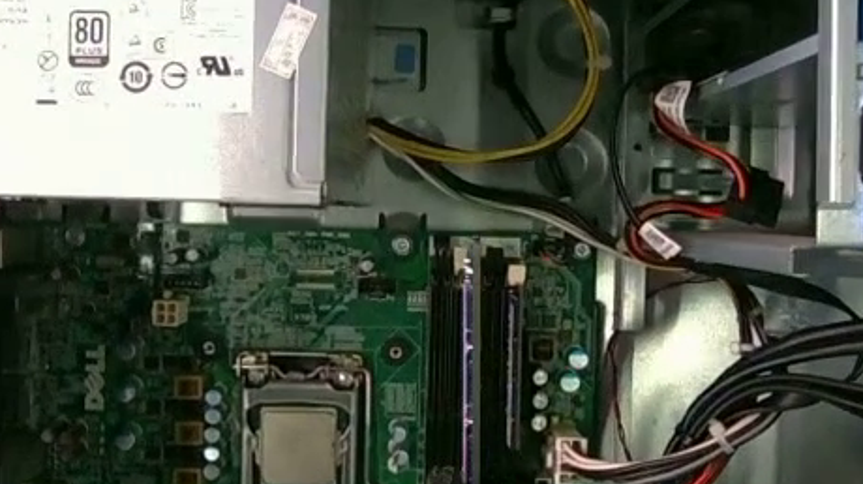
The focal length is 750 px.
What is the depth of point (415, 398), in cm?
30.0
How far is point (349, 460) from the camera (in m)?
0.29
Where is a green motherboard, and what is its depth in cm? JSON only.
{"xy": [218, 387], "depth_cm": 29.7}
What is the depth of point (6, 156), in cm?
15.8
